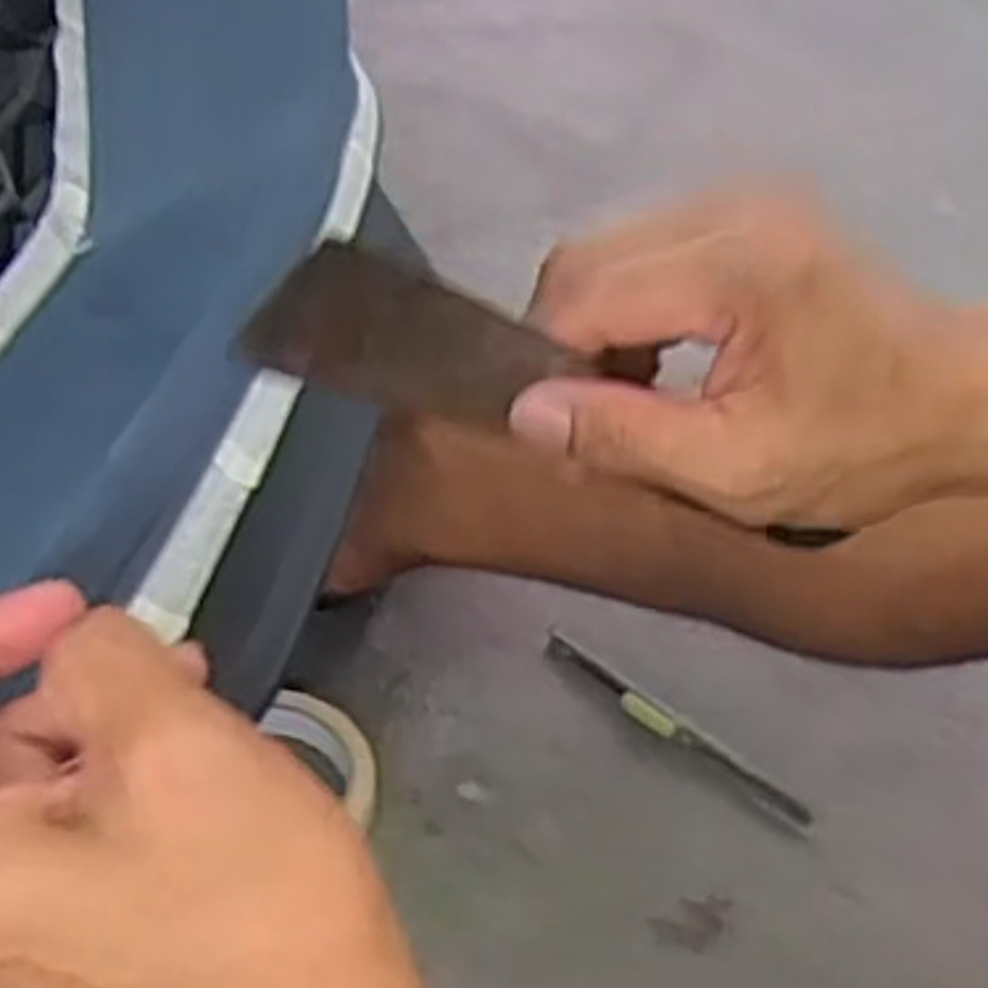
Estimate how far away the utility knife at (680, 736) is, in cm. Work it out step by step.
Opposite edges: (546, 641), (812, 825)
Real size across the view: about 14.9 cm
Size in pixels = sqrt((812 - 546)^2 + (825 - 641)^2) = 323 px
Focal length: about 1480 px
Depth = focal length * real size / size in pixels = 1480 * 14.9 / 323 = 68.3 cm
